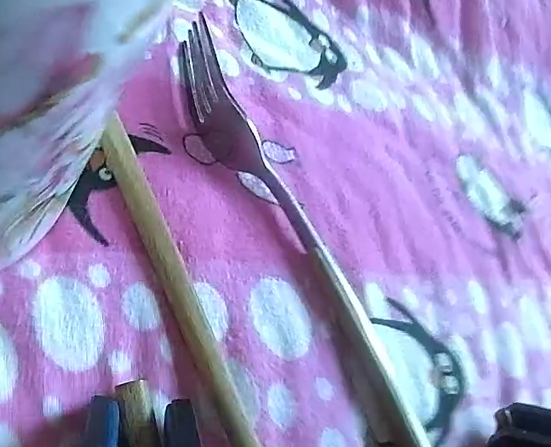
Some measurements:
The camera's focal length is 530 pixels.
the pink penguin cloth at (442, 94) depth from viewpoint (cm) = 26.1
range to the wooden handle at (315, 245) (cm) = 16.7
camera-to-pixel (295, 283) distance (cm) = 16.0
